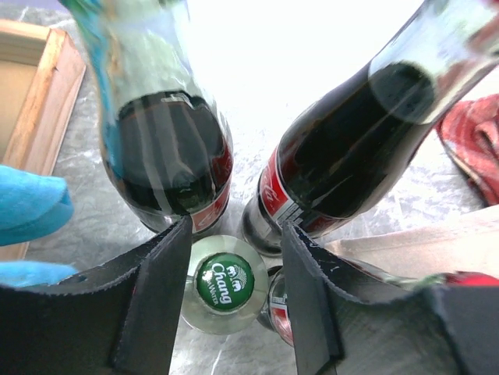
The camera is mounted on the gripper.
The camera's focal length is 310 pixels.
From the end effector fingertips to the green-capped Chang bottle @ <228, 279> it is 1.0 inches.
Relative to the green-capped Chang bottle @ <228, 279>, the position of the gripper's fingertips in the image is higher.
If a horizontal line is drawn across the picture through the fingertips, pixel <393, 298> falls below it.
